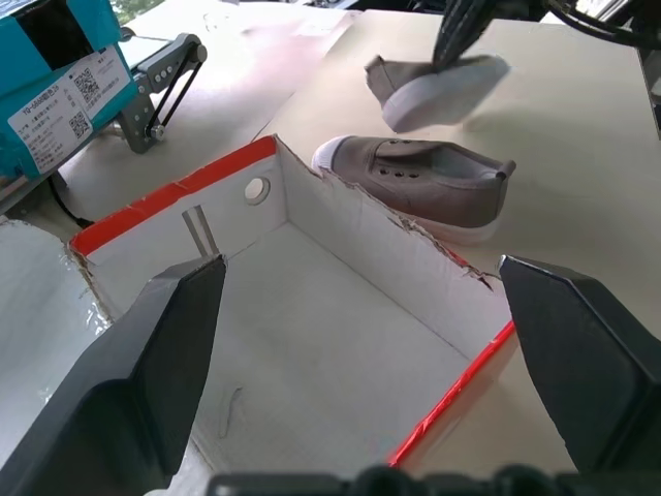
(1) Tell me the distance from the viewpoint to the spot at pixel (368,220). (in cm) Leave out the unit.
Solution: 22.7
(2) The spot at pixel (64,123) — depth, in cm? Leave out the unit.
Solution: 26.6
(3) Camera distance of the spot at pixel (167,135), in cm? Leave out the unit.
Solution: 39.9
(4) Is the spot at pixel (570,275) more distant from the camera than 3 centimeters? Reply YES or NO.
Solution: YES.
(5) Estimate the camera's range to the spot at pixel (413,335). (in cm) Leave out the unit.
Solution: 24.1
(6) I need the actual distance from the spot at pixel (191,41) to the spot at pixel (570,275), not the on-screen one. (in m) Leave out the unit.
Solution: 0.431
